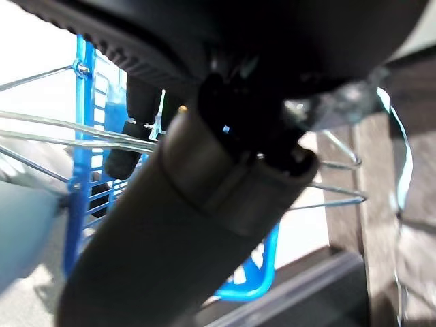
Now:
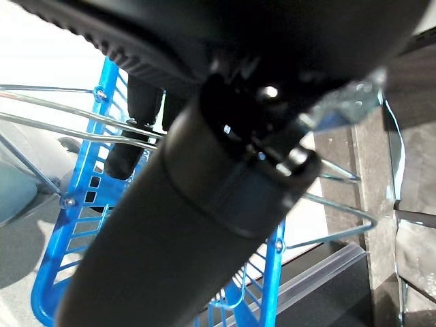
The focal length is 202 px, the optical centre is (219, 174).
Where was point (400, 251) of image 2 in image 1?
[400, 258]
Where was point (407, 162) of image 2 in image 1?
[413, 169]
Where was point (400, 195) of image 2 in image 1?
[404, 202]
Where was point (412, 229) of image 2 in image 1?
[414, 236]
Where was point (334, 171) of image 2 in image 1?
[335, 177]
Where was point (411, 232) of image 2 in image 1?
[413, 240]
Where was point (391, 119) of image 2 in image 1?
[397, 127]
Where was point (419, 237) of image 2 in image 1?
[420, 245]
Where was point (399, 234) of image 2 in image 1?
[400, 240]
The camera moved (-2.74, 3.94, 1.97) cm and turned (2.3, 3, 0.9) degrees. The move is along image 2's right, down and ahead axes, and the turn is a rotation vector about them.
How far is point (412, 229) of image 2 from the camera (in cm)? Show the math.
Same point in image 1: (414, 236)
Lens distortion: small
With the camera's turn undone = (414, 236) rotated by (-2.3, -3, -0.9) degrees = (398, 239)
Disparity in x = 398 - 412 = -14 px
Pixels from centre = 398 - 219 = 179 px
Depth = (focal length * move right - pixels from centre * move ahead) / disparity = (202 * (-2.74) - 179 * 1.97) / (-14) = (-553.48 - 352.63) / (-14) = -906.11 / (-14) = 64.7 cm
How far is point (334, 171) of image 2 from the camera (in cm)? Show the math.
Same point in image 1: (335, 177)
Lens distortion: small
With the camera's turn undone = (335, 177) rotated by (-2.3, -3, -0.9) degrees = (322, 183)
Disparity in x = 322 - 334 = -12 px
Pixels from centre = 322 - 219 = 103 px
Depth = (focal length * move right - pixels from centre * move ahead) / disparity = (202 * (-2.74) - 103 * 1.97) / (-12) = (-553.48 - 202.91) / (-12) = -756.39 / (-12) = 63.0 cm
